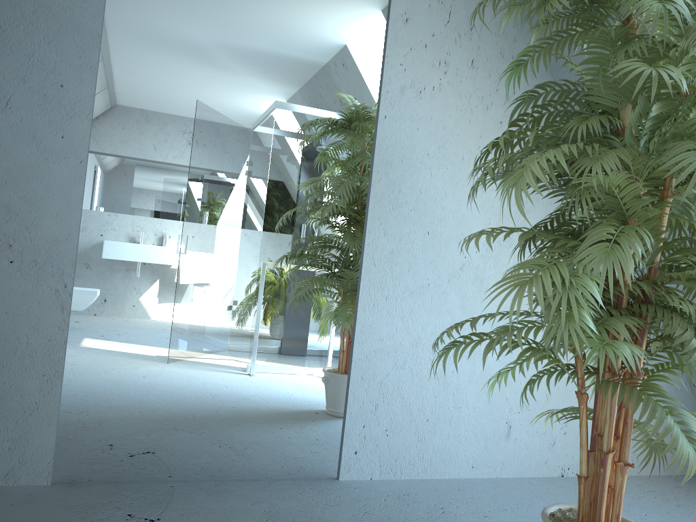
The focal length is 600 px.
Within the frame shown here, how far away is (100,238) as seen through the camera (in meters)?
2.21

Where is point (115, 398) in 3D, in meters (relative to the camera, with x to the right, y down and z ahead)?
(-0.86, 0.51, 2.24)

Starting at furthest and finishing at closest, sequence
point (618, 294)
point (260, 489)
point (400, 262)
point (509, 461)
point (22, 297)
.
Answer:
1. point (509, 461)
2. point (400, 262)
3. point (260, 489)
4. point (22, 297)
5. point (618, 294)

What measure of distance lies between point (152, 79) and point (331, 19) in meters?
0.77

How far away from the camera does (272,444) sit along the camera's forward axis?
2442 mm

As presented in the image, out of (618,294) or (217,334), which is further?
(217,334)

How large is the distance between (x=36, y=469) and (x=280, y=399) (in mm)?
904

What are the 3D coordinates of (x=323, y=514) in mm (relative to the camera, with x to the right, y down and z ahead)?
(-89, 910, 2161)

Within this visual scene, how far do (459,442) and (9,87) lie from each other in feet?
7.48

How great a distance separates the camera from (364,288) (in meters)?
2.54

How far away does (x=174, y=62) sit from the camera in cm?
228

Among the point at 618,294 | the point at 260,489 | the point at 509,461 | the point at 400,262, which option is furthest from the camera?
the point at 509,461

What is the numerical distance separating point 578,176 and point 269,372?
1.42 m

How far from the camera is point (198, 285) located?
7.64ft

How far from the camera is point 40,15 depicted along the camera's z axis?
2.11 metres

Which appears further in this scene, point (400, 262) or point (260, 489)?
point (400, 262)

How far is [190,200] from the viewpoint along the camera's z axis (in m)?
2.31

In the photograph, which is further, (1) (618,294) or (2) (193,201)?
(2) (193,201)

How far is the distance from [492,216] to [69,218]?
5.74 feet

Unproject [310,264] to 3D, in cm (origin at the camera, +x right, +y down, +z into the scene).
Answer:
(-15, 1, 247)

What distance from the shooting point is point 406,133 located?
2581 mm

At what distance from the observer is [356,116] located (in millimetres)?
2522

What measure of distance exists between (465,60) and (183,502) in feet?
7.00
